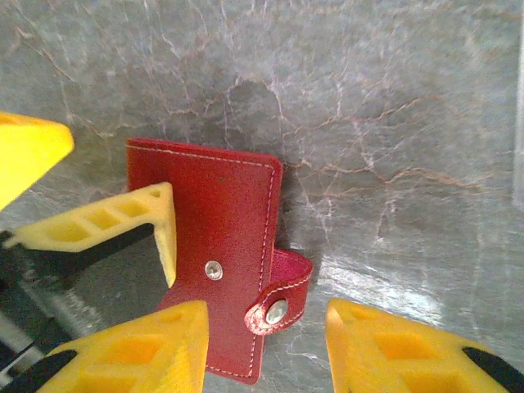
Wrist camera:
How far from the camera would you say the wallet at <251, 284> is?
13.5 cm
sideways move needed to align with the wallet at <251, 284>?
left: 0.6 cm
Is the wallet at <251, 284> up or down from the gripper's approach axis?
down
